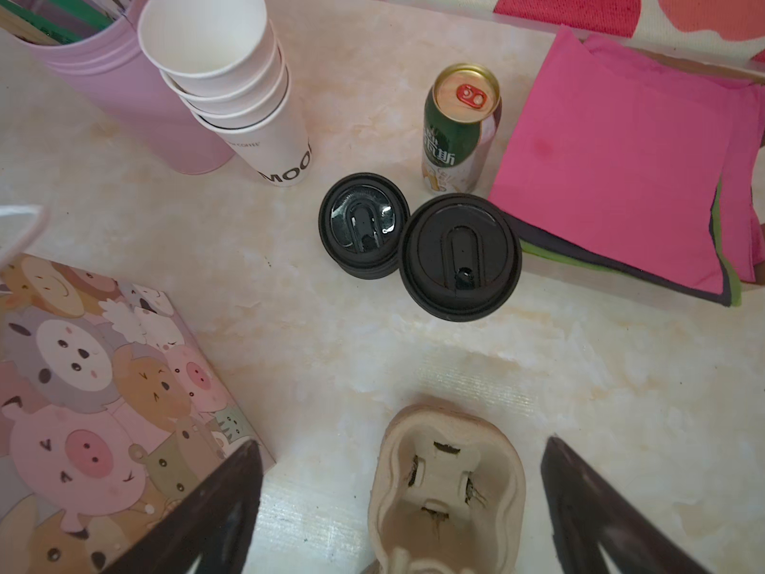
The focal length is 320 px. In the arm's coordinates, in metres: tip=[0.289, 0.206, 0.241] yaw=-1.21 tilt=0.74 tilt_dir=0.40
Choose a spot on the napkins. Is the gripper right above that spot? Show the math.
Napkins: at (632, 149)
Spot straight below the gripper: (406, 395)
Error right in the image ~ 0.221 m
Error up in the image ~ 0.212 m
Image right, in the arm's axes = (cos(yaw), sin(yaw)) = (cos(-1.21), sin(-1.21)) = (0.353, -0.936)
Image up, in the arm's axes = (-sin(yaw), cos(yaw)) = (0.936, 0.353)
Move = error right * image right + error up * image up = 0.221 * (0.353, -0.936) + 0.212 * (0.936, 0.353) = (0.276, -0.132) m
New position = tip + move = (0.289, 0.206) + (0.276, -0.132) = (0.565, 0.074) m
Distance to move = sqrt(0.276**2 + (-0.132)**2) = 0.306 m
Lined up (within 0.02 m)? 0.306 >= 0.02, so no
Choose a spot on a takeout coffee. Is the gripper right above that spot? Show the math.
Takeout coffee: at (461, 256)
Spot straight below the gripper: (406, 395)
Error right in the image ~ 0.040 m
Error up in the image ~ 0.091 m
Image right, in the arm's axes = (cos(yaw), sin(yaw)) = (cos(-1.21), sin(-1.21)) = (0.353, -0.936)
Image up, in the arm's axes = (-sin(yaw), cos(yaw)) = (0.936, 0.353)
Move = error right * image right + error up * image up = 0.040 * (0.353, -0.936) + 0.091 * (0.936, 0.353) = (0.099, -0.005) m
New position = tip + move = (0.289, 0.206) + (0.099, -0.005) = (0.388, 0.201) m
Distance to move = sqrt(0.099**2 + (-0.005)**2) = 0.099 m
Lined up (within 0.02 m)? 0.099 >= 0.02, so no
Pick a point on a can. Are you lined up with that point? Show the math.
Can: at (458, 134)
Spot straight below the gripper: (406, 395)
Error right in the image ~ 0.046 m
Error up in the image ~ 0.193 m
Image right, in the arm's axes = (cos(yaw), sin(yaw)) = (cos(-1.21), sin(-1.21)) = (0.353, -0.936)
Image up, in the arm's axes = (-sin(yaw), cos(yaw)) = (0.936, 0.353)
Move = error right * image right + error up * image up = 0.046 * (0.353, -0.936) + 0.193 * (0.936, 0.353) = (0.197, 0.025) m
New position = tip + move = (0.289, 0.206) + (0.197, 0.025) = (0.486, 0.231) m
Distance to move = sqrt(0.197**2 + 0.025**2) = 0.199 m
Lined up (within 0.02 m)? 0.199 >= 0.02, so no
